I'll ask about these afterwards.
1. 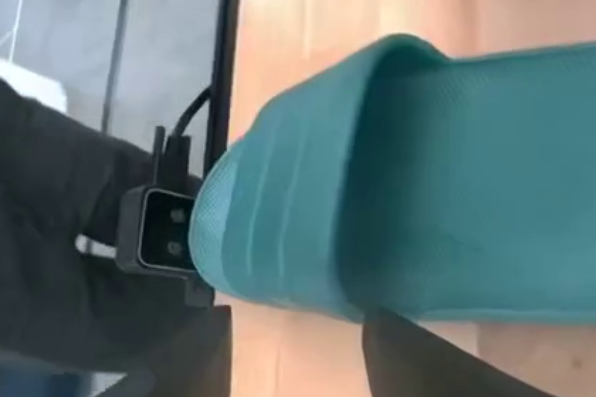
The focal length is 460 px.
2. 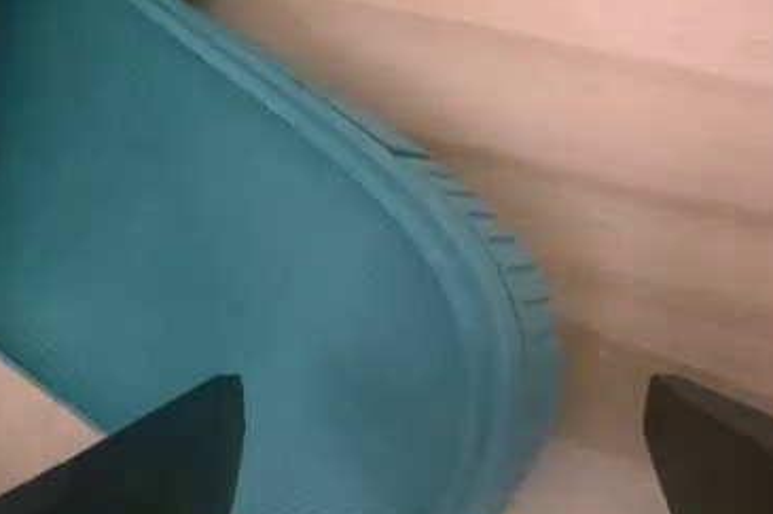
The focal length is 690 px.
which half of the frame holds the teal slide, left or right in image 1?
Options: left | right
right
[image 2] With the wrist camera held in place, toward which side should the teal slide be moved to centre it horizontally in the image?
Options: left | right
right
